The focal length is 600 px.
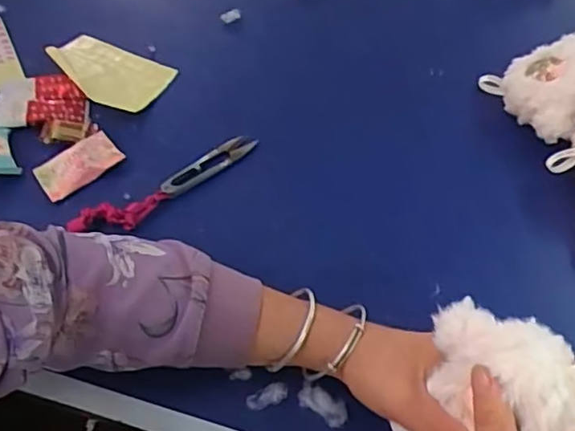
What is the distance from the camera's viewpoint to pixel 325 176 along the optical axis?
0.58 metres

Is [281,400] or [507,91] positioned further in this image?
[507,91]

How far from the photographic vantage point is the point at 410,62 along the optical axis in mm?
666

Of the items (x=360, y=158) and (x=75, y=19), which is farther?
(x=75, y=19)

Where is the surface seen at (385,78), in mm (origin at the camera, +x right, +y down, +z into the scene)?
(104, -146, 634)

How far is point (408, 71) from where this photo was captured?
649 millimetres

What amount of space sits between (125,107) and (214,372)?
27.7 centimetres

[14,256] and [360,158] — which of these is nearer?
[14,256]

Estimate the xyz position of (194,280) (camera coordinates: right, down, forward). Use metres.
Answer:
(-0.066, 0.046, 0.428)

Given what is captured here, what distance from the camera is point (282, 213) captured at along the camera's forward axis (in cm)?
55.3

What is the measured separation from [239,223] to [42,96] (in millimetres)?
235

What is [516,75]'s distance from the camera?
59.3 centimetres

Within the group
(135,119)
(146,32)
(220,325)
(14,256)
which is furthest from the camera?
(146,32)

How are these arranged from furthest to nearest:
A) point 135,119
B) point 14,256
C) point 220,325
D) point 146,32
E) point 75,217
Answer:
1. point 146,32
2. point 135,119
3. point 75,217
4. point 220,325
5. point 14,256

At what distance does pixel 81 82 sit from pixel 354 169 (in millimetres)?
280

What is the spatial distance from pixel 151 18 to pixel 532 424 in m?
0.56

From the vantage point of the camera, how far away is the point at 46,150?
55.7 cm

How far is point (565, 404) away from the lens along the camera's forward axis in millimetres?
322

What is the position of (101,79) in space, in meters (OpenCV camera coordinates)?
(-0.185, -0.136, 0.601)

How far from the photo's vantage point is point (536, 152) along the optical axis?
57.3 cm

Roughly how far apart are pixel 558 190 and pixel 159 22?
45.4 cm

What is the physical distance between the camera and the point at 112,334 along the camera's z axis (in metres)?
0.42

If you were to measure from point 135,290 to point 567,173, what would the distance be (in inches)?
15.89
